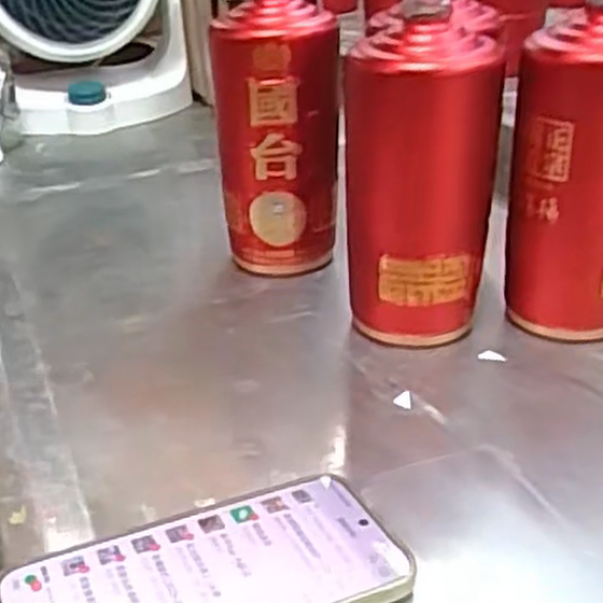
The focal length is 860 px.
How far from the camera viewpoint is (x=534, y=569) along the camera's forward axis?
1.185 ft

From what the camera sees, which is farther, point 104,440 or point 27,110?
point 27,110

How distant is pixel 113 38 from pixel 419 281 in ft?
1.852

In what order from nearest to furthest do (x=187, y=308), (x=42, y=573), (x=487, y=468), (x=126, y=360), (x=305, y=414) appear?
(x=42, y=573) → (x=487, y=468) → (x=305, y=414) → (x=126, y=360) → (x=187, y=308)

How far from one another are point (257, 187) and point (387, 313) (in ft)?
0.437

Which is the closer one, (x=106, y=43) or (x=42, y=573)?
(x=42, y=573)

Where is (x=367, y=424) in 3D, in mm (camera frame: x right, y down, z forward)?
(35, 65, 447)

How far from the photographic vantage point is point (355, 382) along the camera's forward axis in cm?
48.1

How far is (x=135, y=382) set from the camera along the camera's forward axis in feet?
1.602

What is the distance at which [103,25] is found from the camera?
91.0 centimetres

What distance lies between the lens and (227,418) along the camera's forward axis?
44.9 centimetres

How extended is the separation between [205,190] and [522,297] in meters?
0.334

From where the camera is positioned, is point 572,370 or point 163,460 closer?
point 163,460

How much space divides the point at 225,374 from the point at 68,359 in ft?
0.326

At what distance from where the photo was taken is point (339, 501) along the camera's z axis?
0.370 m

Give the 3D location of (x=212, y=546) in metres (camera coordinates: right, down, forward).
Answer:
(-0.036, 0.100, 0.344)

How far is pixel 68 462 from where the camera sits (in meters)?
0.419

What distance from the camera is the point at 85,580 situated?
32.5cm

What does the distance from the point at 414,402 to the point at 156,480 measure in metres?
0.145

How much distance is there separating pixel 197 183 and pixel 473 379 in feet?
1.237

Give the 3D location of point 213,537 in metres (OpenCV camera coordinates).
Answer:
(-0.036, 0.098, 0.348)

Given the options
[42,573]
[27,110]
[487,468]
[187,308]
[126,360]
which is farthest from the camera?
[27,110]

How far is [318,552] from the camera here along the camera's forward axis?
34.2 cm
